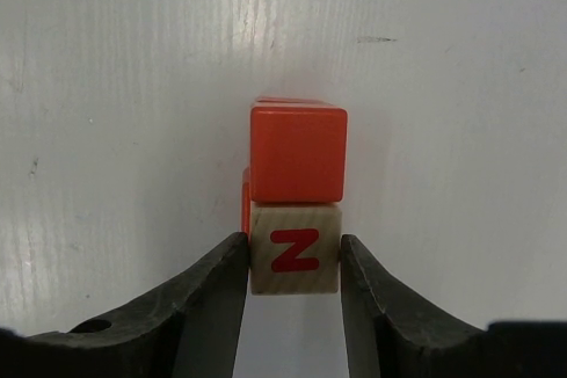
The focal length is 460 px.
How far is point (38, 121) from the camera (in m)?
0.182
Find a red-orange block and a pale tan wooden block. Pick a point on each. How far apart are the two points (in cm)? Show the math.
Red-orange block: pixel (298, 136), depth ~ 13.8 cm
Pale tan wooden block: pixel (296, 238), depth ~ 14.2 cm
Gap in the image plane ~ 3.1 cm
Depth gap = 14.2 - 13.8 = 0.4 cm
Distance = sqrt(gap in the image plane**2 + depth gap**2) = sqrt(3.1**2 + 0.4**2) = 3.1 cm
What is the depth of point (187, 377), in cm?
7.9
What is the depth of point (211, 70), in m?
0.186
